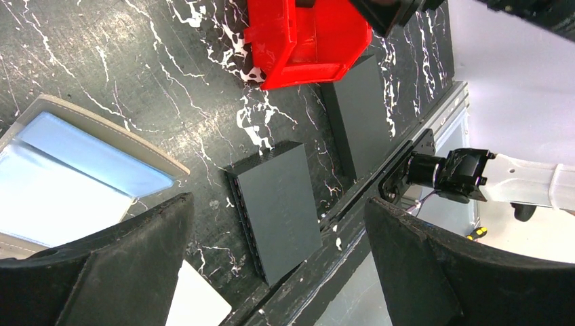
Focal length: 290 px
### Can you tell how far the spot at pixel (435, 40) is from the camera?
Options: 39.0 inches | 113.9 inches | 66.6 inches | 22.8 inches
22.8 inches

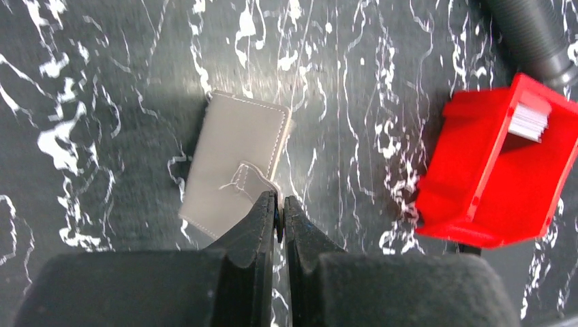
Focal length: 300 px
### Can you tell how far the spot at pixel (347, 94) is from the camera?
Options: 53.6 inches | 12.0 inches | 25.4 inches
12.0 inches

